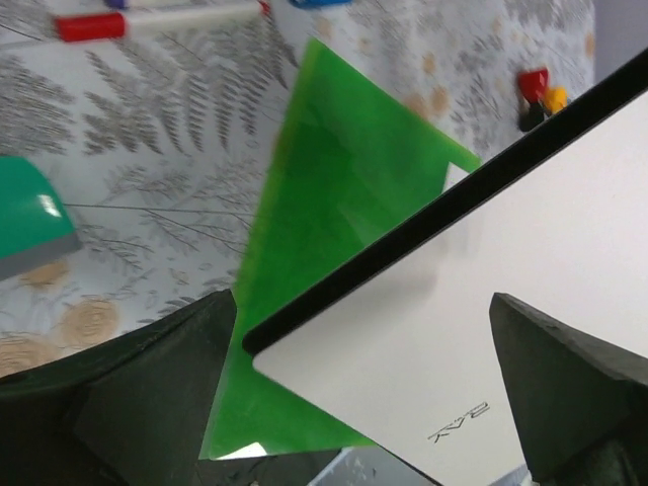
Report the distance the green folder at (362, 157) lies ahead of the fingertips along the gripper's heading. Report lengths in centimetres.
22.1cm

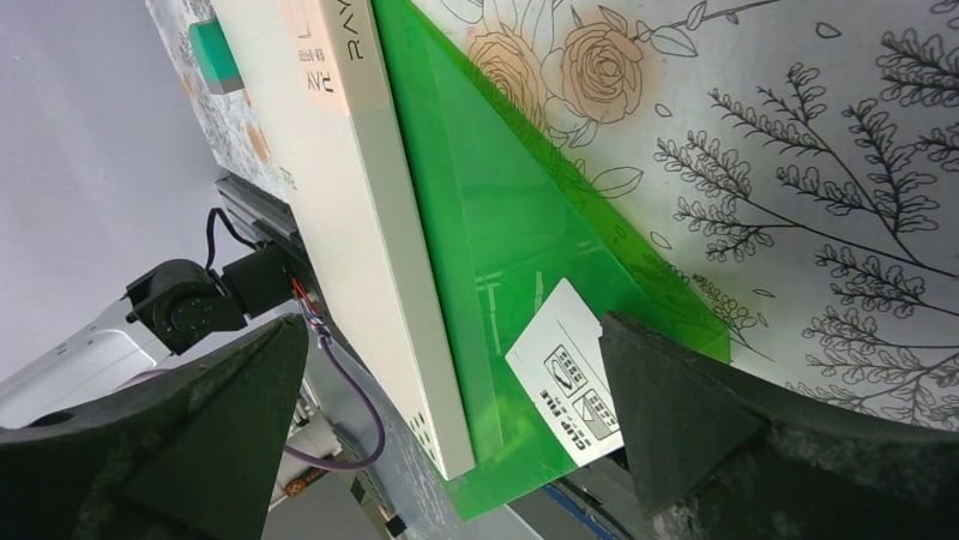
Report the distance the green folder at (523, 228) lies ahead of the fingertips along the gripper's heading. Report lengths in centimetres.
4.2cm

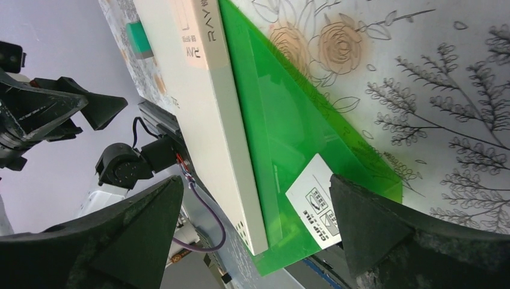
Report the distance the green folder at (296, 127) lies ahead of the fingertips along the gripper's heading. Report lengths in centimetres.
4.2cm

